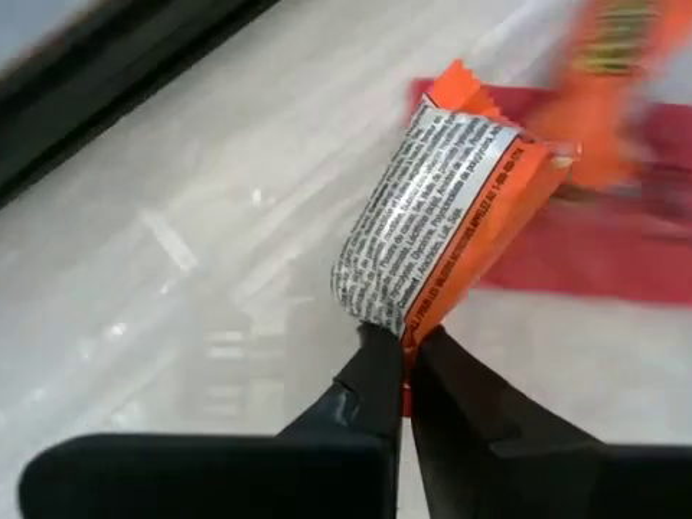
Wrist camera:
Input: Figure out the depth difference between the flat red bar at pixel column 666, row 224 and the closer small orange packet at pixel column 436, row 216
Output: The depth offset of the flat red bar at pixel column 666, row 224 relative to the small orange packet at pixel column 436, row 216 is 1.4 in.
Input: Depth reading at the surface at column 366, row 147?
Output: The distance from the camera to the surface at column 366, row 147 is 5.4 in.
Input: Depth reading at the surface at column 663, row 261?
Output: From the viewpoint of this photo, the surface at column 663, row 261 is 5.1 in away.
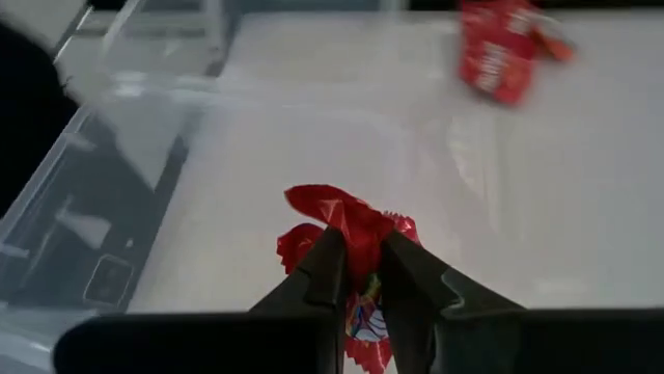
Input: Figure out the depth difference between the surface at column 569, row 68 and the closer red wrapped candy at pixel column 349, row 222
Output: The depth offset of the surface at column 569, row 68 relative to the red wrapped candy at pixel column 349, row 222 is 11.6 in.
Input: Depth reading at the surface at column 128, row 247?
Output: The distance from the camera to the surface at column 128, row 247 is 14.0 in.
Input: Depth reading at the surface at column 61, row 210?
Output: From the viewpoint of this photo, the surface at column 61, row 210 is 14.5 in away.
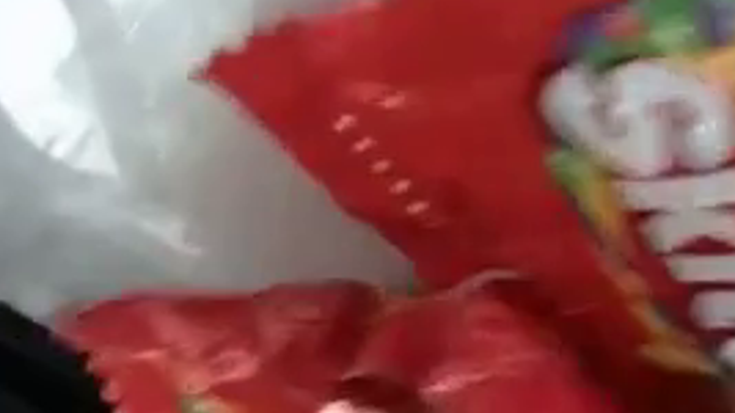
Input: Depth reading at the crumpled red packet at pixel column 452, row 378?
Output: The distance from the camera to the crumpled red packet at pixel column 452, row 378 is 3.4 in.
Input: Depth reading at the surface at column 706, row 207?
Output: From the viewpoint of this photo, the surface at column 706, row 207 is 2.9 in away.
